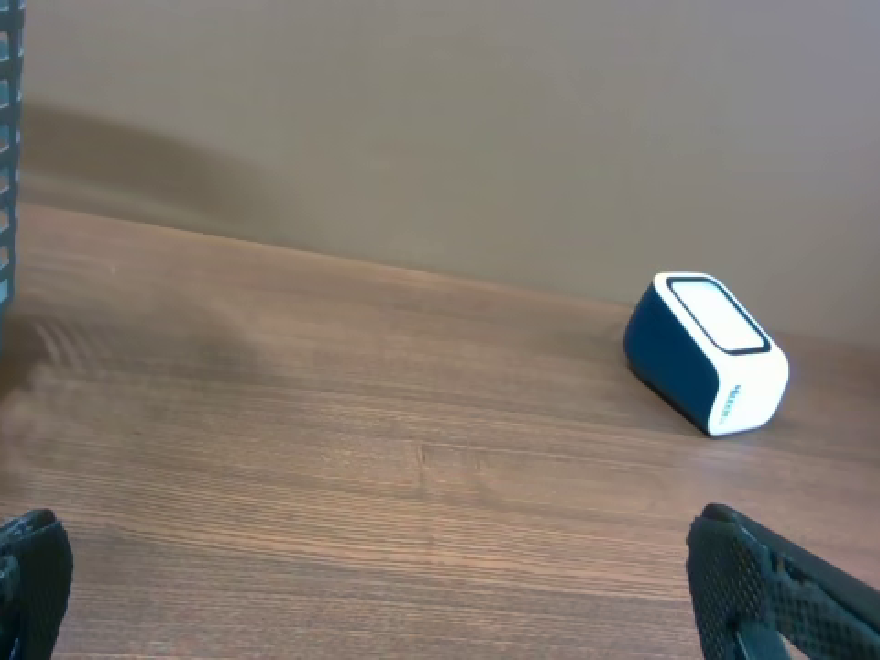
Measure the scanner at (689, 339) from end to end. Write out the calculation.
True size: about 13.5 cm
Edges: (642, 299), (774, 410)
Size in pixels = sqrt((774 - 642)^2 + (410 - 299)^2) = 172 px
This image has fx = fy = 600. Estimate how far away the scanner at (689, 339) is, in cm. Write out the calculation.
Distance = focal length * true size / size in pixels = 600 * 13.5 / 172 = 47.1 cm
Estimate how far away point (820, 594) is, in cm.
6.7
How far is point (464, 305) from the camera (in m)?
0.583
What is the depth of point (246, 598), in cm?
27.0
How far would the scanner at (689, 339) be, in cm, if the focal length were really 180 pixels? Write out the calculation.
Distance = focal length * true size / size in pixels = 180 * 13.5 / 172 = 14.1 cm
